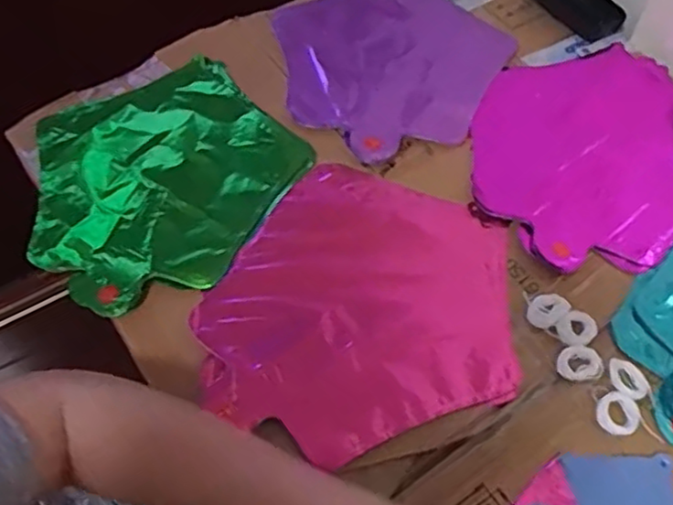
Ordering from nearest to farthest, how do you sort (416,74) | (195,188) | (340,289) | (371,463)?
(371,463) → (340,289) → (195,188) → (416,74)

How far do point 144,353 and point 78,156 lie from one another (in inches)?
8.36

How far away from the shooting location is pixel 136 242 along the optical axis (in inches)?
21.90

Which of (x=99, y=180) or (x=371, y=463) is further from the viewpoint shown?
(x=99, y=180)

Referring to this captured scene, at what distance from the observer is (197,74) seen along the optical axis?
661mm

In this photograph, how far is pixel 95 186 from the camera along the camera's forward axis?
1.963 ft

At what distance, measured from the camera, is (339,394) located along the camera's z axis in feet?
1.601

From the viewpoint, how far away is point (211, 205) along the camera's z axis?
582 millimetres

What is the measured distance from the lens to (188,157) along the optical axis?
613 millimetres

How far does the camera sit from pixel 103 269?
533 millimetres

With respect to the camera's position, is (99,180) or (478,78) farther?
(478,78)

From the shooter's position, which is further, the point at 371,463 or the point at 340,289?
the point at 340,289

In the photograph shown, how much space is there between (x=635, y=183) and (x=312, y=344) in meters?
0.317

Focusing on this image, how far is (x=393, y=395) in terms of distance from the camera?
489mm

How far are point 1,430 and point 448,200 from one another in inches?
15.03

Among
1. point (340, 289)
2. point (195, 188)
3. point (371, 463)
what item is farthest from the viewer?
point (195, 188)

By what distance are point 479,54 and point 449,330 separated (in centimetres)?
31.7

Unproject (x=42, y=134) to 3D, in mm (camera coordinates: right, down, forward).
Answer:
(-267, -107, 618)

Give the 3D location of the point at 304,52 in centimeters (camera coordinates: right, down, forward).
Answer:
(-3.1, -19.7, 67.1)

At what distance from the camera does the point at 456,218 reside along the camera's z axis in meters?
0.574

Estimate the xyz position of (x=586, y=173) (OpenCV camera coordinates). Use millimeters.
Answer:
(219, -69, 597)

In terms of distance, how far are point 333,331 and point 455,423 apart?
4.36 inches

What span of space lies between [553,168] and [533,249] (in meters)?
0.086
